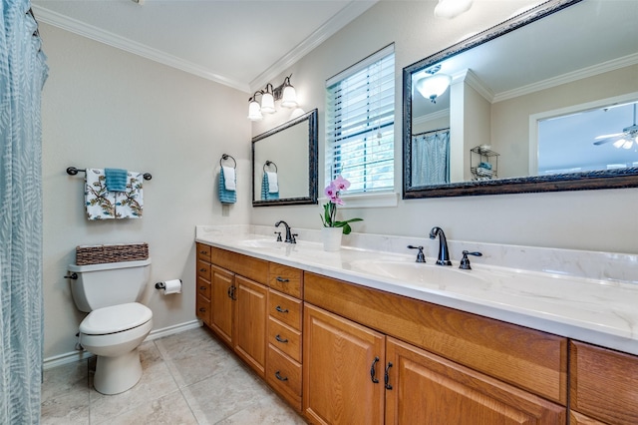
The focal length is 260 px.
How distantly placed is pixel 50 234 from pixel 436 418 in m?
2.47

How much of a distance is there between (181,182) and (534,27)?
252 centimetres

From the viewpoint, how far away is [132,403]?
1475 millimetres

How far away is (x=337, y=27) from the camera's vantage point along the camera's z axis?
1830mm

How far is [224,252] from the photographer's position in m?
1.93

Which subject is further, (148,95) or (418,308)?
(148,95)

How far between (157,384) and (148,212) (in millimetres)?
1276

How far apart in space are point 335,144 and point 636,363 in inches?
67.3

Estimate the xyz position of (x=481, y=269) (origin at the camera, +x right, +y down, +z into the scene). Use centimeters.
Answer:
(70, 24, 111)

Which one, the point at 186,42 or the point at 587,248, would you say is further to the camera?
the point at 186,42

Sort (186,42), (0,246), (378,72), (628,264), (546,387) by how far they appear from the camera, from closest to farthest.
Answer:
(546,387) → (0,246) → (628,264) → (378,72) → (186,42)

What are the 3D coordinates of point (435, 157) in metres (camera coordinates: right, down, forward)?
(0.60, -0.29, 1.34)

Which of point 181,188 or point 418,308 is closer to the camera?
point 418,308

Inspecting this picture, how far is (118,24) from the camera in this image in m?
1.90

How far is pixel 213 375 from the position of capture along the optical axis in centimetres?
173

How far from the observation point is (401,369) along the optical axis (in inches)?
34.3

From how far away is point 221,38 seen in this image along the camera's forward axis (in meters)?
2.03

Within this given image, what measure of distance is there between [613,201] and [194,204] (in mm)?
2656

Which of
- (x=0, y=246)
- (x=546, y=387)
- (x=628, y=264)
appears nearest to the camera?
(x=546, y=387)

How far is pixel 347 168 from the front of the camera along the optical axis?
72.5 inches

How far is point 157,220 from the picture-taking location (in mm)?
2219

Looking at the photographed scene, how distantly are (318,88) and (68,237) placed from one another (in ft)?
6.98

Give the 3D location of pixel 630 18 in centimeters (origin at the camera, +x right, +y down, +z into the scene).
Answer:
(105, -66, 88)
